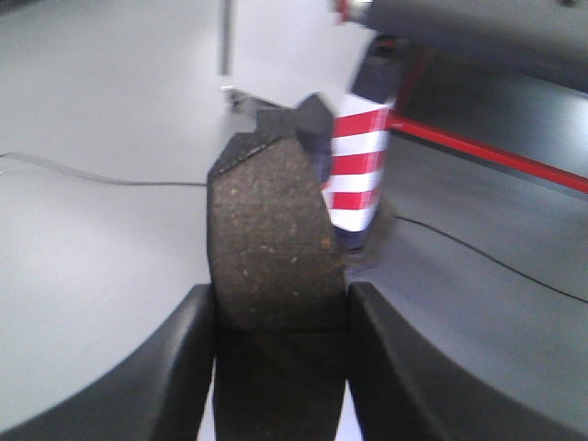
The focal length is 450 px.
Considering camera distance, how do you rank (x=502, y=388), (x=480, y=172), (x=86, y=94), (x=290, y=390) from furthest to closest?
(x=86, y=94), (x=480, y=172), (x=502, y=388), (x=290, y=390)

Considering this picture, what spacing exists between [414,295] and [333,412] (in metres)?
1.32

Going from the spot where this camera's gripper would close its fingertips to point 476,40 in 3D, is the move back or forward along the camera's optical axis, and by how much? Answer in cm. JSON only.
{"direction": "forward", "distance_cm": 80.7}

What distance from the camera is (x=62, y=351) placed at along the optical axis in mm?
1156

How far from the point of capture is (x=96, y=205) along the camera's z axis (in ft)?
4.99

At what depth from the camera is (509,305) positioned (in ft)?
4.49

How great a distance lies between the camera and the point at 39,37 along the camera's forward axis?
232.3 centimetres

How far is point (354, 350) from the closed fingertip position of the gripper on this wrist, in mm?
22

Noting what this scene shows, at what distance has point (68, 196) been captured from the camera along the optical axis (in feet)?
5.06

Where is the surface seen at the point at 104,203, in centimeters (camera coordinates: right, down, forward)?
(-58.7, 1.1, 153.0)

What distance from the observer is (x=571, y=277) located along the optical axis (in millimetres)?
1453

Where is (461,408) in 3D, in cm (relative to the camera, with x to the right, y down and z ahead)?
(2.7, 3.1, 6.7)

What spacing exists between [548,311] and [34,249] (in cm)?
154.5

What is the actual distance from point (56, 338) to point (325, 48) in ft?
4.10

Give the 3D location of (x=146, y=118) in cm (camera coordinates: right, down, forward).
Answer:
(-55.1, -34.1, 189.0)

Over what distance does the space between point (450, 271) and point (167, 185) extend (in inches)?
39.21

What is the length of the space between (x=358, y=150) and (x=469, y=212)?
0.64 m

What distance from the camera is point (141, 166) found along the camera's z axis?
167.0cm

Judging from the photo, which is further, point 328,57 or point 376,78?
point 328,57

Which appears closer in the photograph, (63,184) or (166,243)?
(166,243)

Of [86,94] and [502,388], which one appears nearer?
[502,388]

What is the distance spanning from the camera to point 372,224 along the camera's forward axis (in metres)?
1.52

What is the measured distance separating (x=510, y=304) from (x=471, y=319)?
0.14 metres

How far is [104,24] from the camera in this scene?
8.133 ft

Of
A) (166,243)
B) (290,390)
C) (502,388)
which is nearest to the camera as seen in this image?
(290,390)

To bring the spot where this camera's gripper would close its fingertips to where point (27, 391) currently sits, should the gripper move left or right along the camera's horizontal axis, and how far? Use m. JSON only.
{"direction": "left", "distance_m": 0.594}

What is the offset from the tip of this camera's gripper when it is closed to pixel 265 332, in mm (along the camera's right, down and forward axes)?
(-4, 8, 10)
